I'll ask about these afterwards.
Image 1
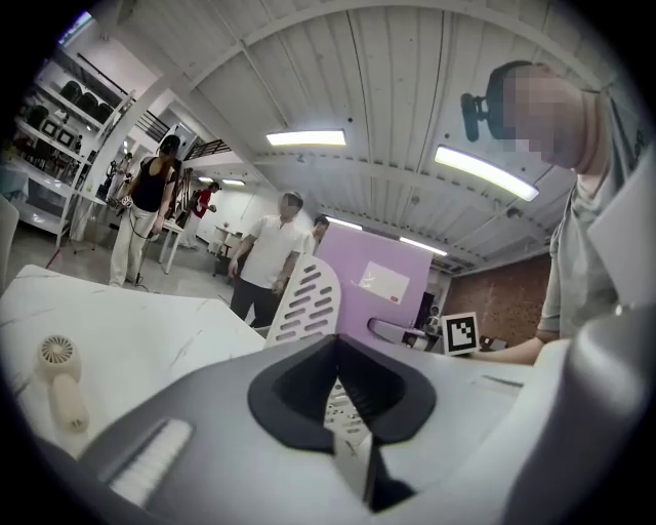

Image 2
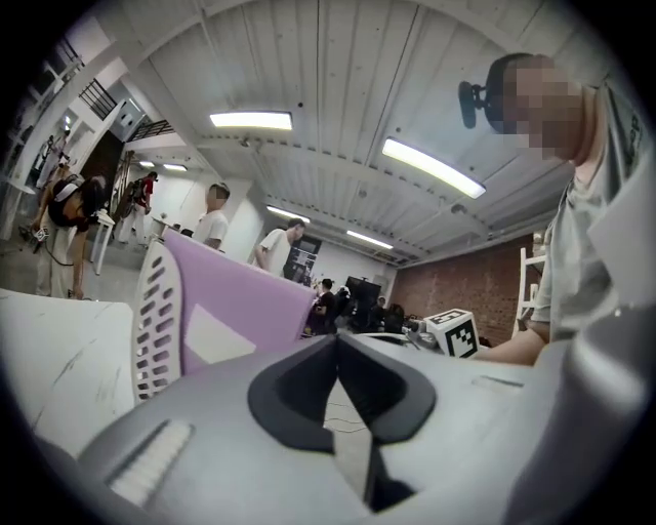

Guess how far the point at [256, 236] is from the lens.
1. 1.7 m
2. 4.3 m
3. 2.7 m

2.

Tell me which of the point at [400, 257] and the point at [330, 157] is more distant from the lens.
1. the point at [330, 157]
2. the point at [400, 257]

2.

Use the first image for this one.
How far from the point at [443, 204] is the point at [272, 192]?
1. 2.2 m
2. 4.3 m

2.

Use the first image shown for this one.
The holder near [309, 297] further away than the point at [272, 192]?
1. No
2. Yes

1.

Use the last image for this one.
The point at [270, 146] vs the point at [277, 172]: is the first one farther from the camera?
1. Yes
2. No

2.

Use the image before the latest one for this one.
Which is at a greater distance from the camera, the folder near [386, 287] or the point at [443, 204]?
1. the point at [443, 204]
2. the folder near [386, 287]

1.

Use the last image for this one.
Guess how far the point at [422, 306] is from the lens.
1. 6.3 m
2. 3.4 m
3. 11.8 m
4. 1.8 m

2.

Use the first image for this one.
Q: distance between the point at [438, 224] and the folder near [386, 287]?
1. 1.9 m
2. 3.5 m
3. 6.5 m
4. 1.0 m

2.

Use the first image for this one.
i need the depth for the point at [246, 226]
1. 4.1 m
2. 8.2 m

1.

